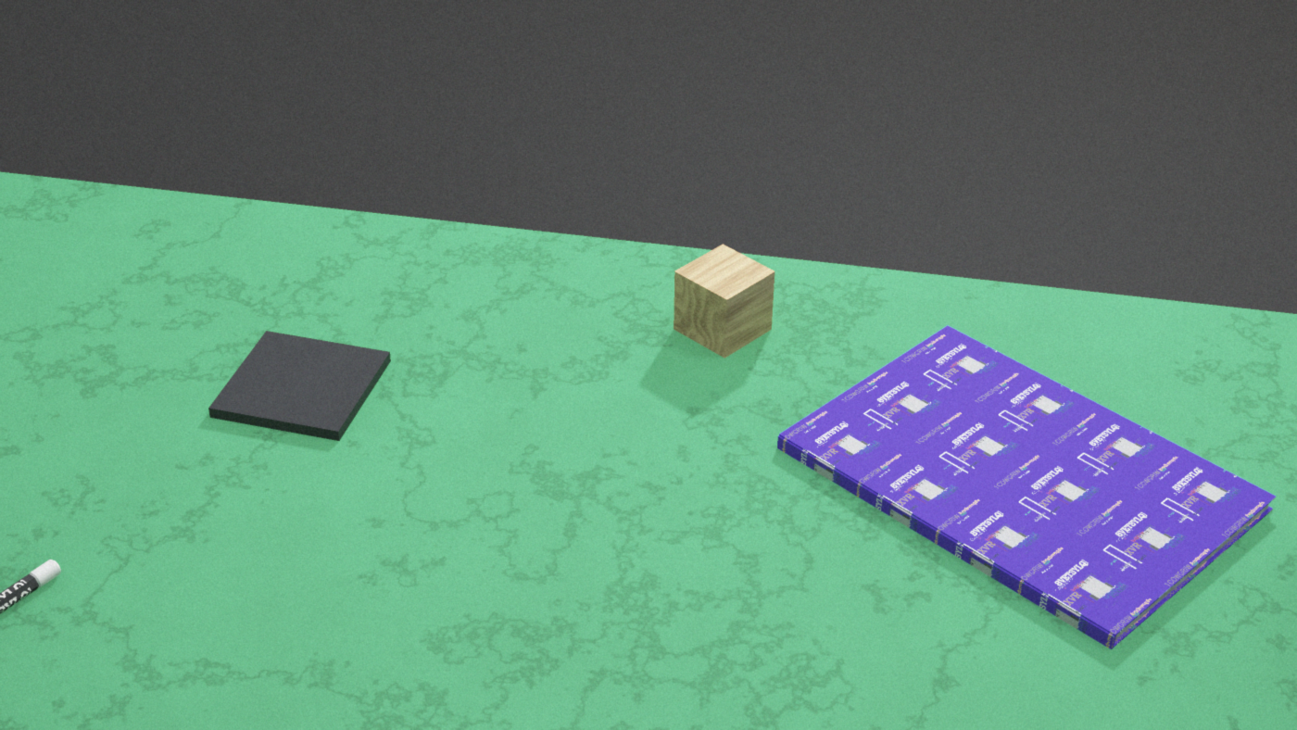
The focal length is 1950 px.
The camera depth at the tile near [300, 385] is 107.1 centimeters.
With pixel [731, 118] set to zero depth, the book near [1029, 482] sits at -165.6 centimeters.
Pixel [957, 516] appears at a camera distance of 98.3 centimeters.
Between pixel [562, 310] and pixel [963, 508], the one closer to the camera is pixel [963, 508].
